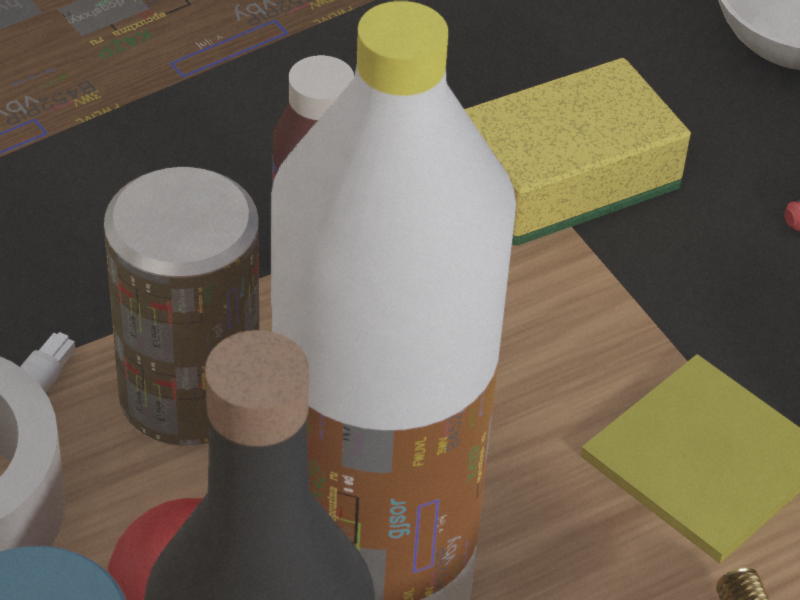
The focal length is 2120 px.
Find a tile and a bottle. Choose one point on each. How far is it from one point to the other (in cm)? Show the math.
Tile: at (702, 457), depth ≈ 97.6 cm
Bottle: at (397, 305), depth ≈ 73.8 cm
Difference in the image plane ≈ 15.7 cm
Depth difference = 97.6 - 73.8 = 23.8 cm
Distance = √(difference in the image plane² + depth difference²) = √(15.7² + 23.8²) = 28.5 cm
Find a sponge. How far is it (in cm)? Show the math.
Pixel: (583, 147)
Edge pixels: (562, 78), (609, 212)
Apparent size = √((609 - 562)² + (212 - 78)²) = 142 px
Physical size ≈ 7.5 cm
Distance = focal length × physical size / apparent size = 2120 × 7.5 / 142 = 112.0 cm
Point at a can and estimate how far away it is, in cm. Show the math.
Pixel: (178, 292)
Edge pixels: (111, 307), (258, 306)
Apparent size = √((258 - 111)² + (307 - 306)²) = 147 px
Physical size ≈ 6.4 cm
Distance = focal length × physical size / apparent size = 2120 × 6.4 / 147 = 92.3 cm
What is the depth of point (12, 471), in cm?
90.2
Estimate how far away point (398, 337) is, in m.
0.750
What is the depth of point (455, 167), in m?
0.726
